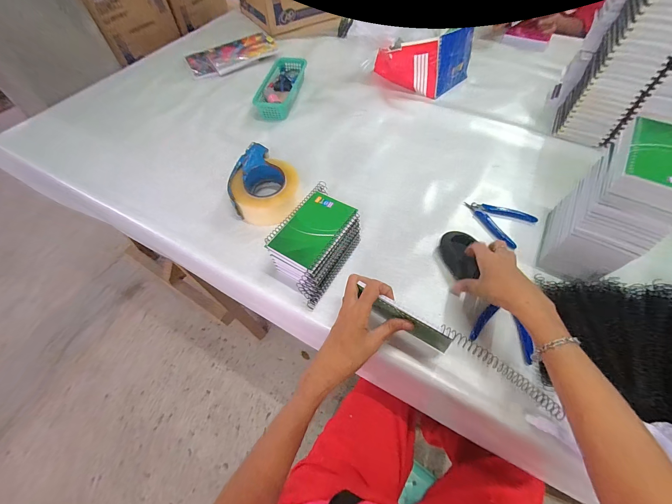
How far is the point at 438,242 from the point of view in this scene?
1.695 feet

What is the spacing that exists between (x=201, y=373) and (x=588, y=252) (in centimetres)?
122.8

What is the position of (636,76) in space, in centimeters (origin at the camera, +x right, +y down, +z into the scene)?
(53.5, -31.2, 52.9)

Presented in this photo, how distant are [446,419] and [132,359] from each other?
1.169 metres

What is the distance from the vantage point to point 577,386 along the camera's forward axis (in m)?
0.283

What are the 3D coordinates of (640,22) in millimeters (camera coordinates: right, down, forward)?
(490, -370, 477)

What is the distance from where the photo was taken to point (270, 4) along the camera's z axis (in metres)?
0.871

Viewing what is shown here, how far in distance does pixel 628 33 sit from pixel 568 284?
438 millimetres

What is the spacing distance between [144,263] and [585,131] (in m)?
1.447

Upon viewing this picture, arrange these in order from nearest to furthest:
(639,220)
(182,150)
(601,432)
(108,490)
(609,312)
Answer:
1. (601,432)
2. (639,220)
3. (609,312)
4. (182,150)
5. (108,490)

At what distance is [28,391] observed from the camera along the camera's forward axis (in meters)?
1.081

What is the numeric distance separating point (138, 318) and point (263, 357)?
54.9 cm

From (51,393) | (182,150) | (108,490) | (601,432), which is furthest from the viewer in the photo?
(51,393)

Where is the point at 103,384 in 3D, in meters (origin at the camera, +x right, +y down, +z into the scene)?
(-0.852, 0.486, 1.088)

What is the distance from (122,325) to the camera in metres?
1.199

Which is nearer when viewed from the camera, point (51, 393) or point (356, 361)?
point (356, 361)

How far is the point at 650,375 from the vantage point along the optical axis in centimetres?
35.2

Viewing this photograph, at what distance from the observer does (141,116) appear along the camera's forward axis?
705mm

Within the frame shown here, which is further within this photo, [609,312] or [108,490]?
[108,490]

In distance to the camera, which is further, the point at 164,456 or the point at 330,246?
the point at 164,456

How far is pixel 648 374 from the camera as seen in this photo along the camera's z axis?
353 mm

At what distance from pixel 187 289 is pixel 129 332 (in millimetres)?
302

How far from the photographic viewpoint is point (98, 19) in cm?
84.2
